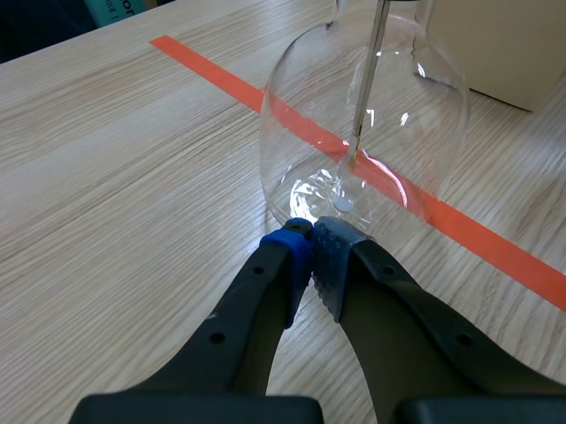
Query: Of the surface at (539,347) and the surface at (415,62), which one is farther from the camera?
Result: surface at (415,62)
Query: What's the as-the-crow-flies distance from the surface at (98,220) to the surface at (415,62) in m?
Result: 0.259
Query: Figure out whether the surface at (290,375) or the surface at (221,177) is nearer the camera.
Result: surface at (290,375)
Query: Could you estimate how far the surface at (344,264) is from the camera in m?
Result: 0.121
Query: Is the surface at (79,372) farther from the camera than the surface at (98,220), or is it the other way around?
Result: surface at (98,220)
